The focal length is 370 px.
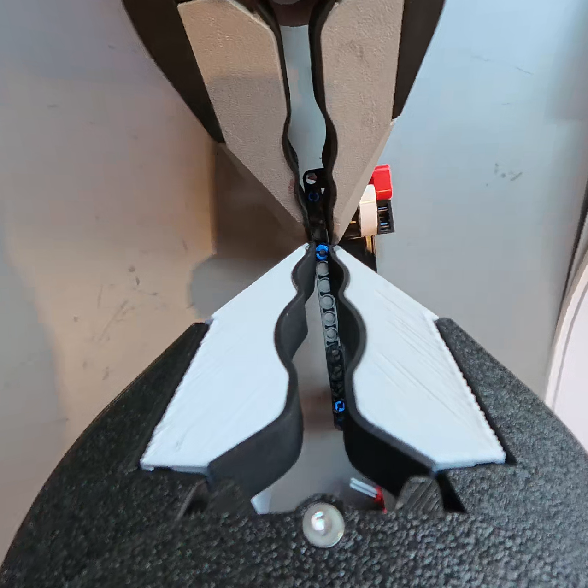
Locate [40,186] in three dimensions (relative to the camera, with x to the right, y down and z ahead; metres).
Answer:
(-0.116, -0.050, 0.182)

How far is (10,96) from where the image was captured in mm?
178

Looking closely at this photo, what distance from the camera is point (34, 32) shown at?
0.576 ft

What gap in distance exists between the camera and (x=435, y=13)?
106 millimetres

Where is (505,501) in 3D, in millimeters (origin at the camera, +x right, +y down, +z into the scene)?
(33, 33, 56)

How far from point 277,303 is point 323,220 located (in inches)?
2.90

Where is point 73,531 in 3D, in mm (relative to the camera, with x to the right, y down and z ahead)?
(-32, 35, 58)

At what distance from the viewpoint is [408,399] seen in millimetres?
74

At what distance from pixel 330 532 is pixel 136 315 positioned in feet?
0.528

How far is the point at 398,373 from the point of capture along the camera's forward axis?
3.14 inches

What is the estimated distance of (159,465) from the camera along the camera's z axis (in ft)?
0.217

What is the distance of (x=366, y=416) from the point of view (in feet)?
0.233

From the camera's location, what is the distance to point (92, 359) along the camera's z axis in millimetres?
191

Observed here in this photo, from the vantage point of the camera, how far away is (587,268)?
192 mm
